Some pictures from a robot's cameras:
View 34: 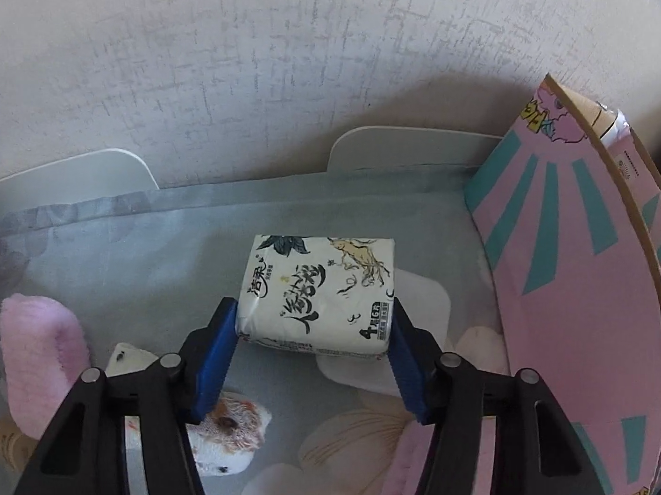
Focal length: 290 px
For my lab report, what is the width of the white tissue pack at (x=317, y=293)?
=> 58 millimeters
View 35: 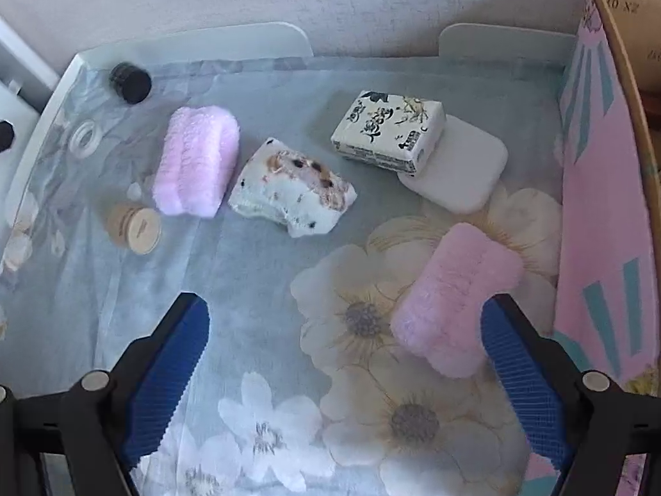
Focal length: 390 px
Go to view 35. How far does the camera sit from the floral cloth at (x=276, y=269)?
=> Around 241 millimeters.
